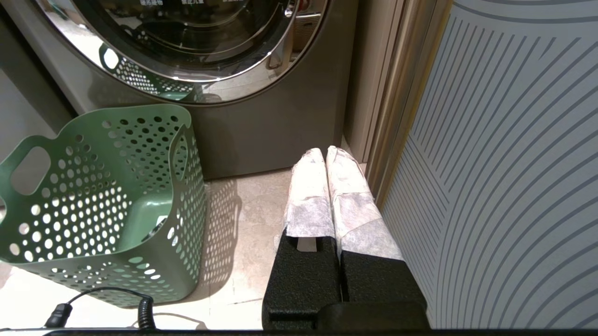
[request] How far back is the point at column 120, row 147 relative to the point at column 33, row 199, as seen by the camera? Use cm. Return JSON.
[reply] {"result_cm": 20.4}
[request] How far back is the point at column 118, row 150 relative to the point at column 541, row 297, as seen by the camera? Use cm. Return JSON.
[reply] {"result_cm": 49.2}
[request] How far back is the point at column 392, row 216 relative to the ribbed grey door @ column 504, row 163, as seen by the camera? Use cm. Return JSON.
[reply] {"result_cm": 27.7}
